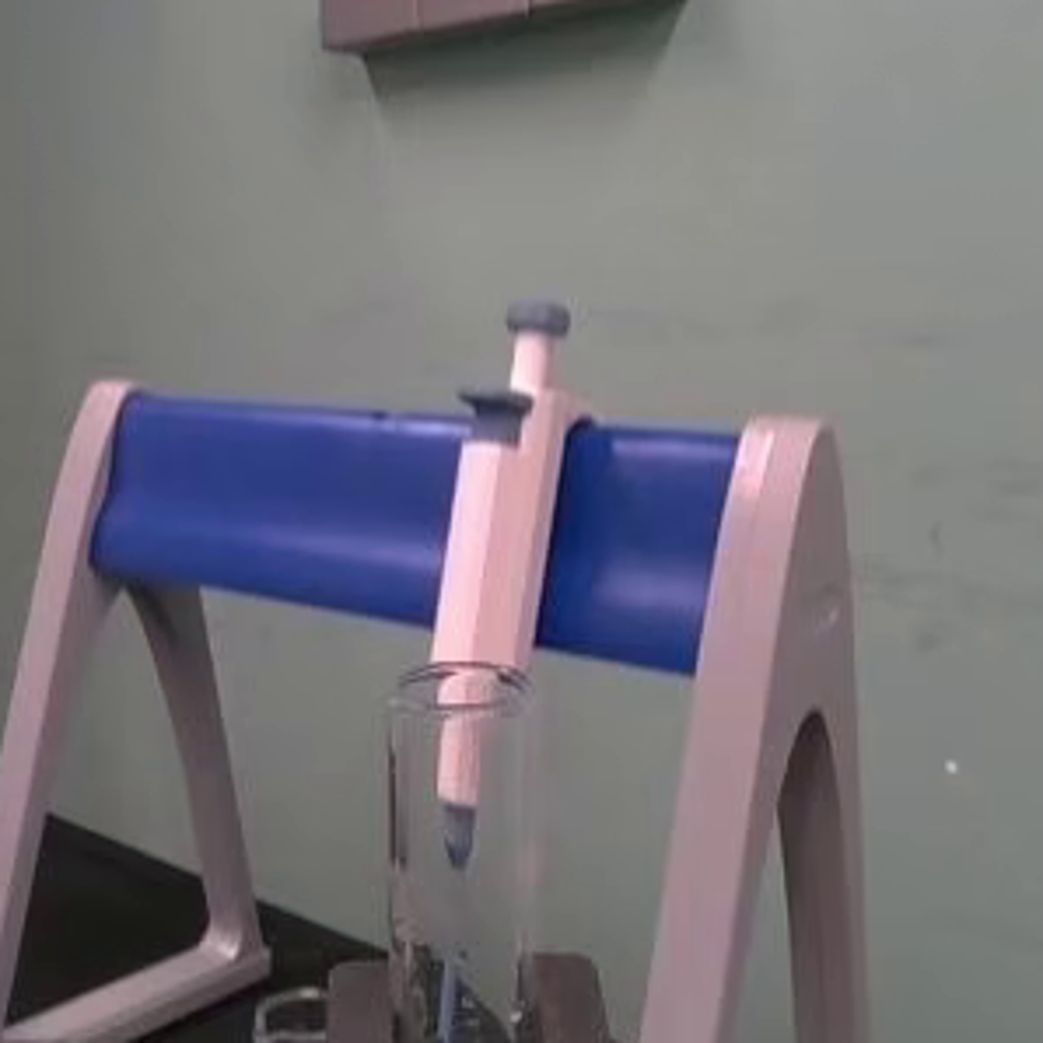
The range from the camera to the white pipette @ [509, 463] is 39 centimetres.
